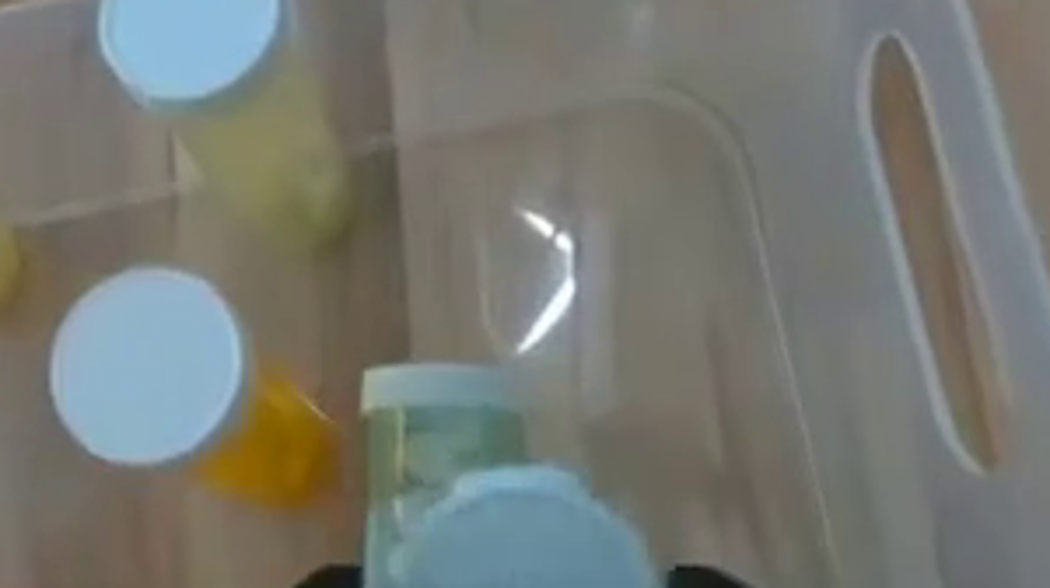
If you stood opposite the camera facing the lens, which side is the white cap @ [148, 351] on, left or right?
right
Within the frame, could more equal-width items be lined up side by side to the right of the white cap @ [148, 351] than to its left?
yes
